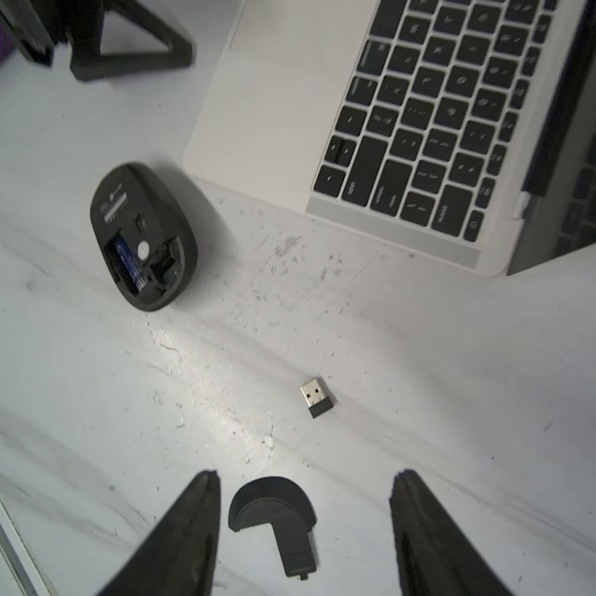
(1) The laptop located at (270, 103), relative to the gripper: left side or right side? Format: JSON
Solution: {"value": "left"}
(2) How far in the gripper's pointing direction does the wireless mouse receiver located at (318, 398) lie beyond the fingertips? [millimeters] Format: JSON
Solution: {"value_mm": 96}
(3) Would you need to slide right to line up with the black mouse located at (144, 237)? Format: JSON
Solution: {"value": false}
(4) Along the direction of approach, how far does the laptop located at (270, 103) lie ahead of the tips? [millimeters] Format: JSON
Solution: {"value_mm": 207}
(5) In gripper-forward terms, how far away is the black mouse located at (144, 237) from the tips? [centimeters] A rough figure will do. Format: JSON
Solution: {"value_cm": 14}
